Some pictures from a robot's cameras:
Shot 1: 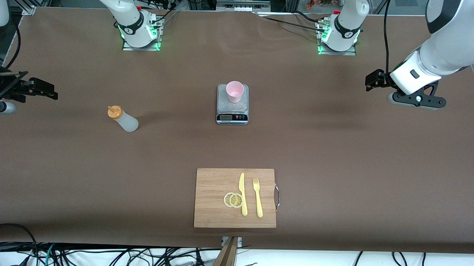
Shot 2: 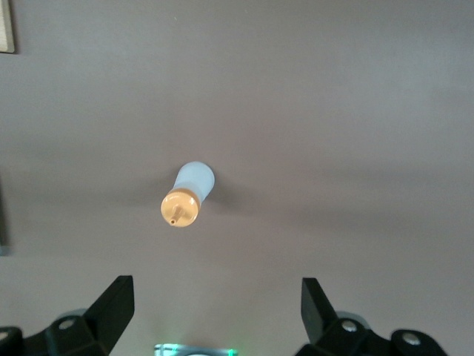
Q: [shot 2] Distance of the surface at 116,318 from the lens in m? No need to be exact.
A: 0.13 metres
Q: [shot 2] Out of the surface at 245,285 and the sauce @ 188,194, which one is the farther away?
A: the surface at 245,285
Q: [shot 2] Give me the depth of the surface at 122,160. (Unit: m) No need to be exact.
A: 0.55 metres
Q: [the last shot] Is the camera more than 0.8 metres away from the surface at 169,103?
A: no
